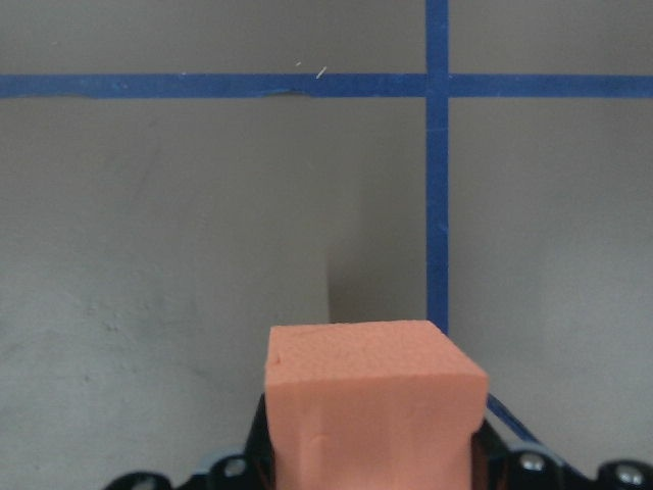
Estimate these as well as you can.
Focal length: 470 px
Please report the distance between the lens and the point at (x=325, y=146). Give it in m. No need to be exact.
About 0.20 meters.
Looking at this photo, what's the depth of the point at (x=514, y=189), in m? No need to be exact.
About 0.21 meters.
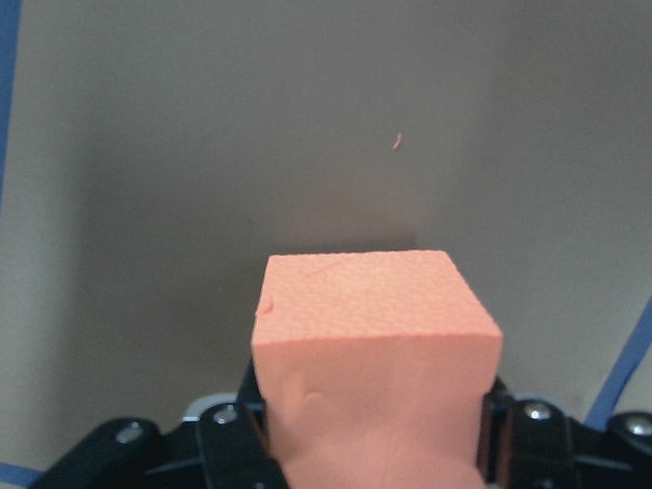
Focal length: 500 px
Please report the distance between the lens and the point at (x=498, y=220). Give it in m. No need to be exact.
About 0.17 meters.
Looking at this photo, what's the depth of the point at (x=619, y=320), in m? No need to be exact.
About 0.18 meters.
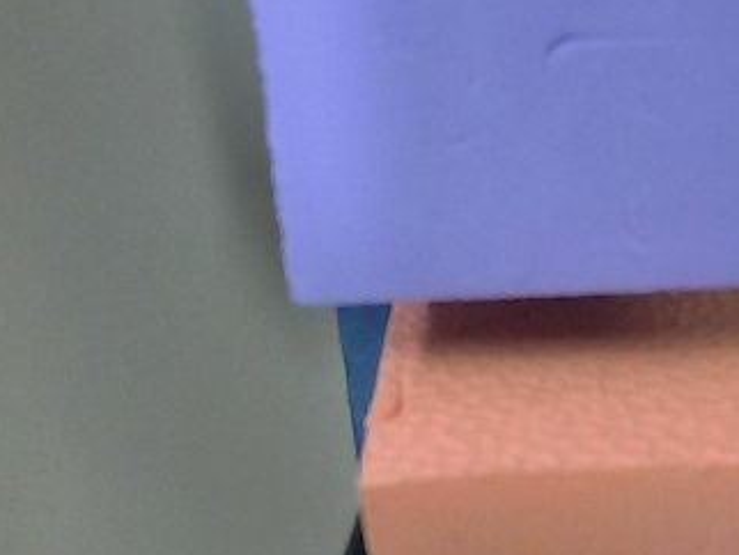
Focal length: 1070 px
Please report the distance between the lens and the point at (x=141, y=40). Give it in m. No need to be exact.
About 0.19 meters.
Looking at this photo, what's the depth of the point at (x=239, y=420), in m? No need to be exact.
About 0.21 meters.
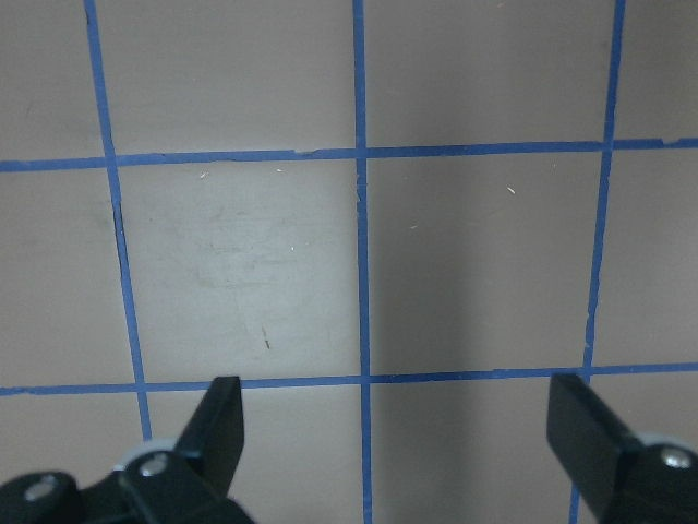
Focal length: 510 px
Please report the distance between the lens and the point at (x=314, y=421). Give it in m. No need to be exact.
About 0.56 meters.
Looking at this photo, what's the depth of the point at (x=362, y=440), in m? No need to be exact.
About 0.57 meters.
